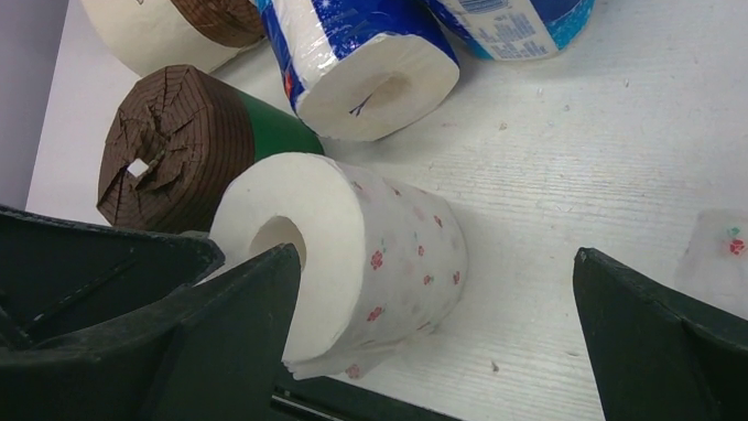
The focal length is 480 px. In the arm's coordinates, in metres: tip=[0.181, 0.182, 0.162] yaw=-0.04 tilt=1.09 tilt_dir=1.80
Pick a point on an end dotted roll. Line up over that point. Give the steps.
End dotted roll: pixel (193, 130)
Where the gripper would land: (559, 261)
Error right in the image ≈ -0.189 m
Error up in the image ≈ 0.078 m
Image right, in the arm's axes = (cos(yaw), sin(yaw)) = (cos(-0.04), sin(-0.04)) = (0.999, -0.040)
Image up, in the arm's axes = (-sin(yaw), cos(yaw)) = (0.040, 0.999)
Move = error right * image right + error up * image up = -0.189 * (0.999, -0.040) + 0.078 * (0.040, 0.999) = (-0.186, 0.085) m
New position = tip + move = (0.181, 0.182) + (-0.186, 0.085) = (-0.005, 0.267) m
Distance to move = sqrt((-0.186)^2 + 0.085^2) = 0.205 m
Lined up to begin with (within 0.02 m)? 0.205 >= 0.02, so no
